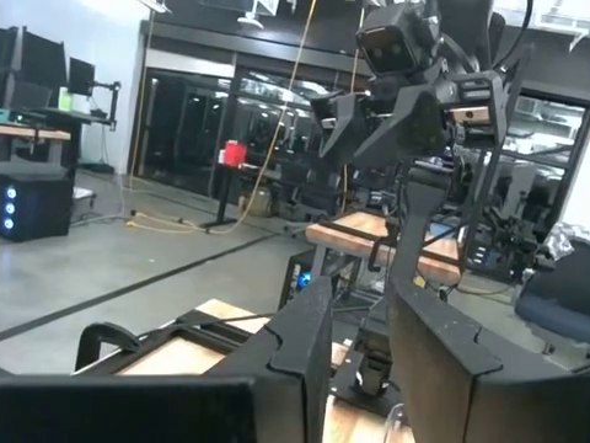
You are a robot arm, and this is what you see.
closer one (the surface at (550,110), the surface at (412,388)): the surface at (412,388)
the surface at (566,300) z distance from camera: 2.59 m
the surface at (482,107) depth value: 0.28 m
the surface at (148,319) z-depth: 2.60 m
the surface at (380,326) distance from viewpoint: 0.62 m
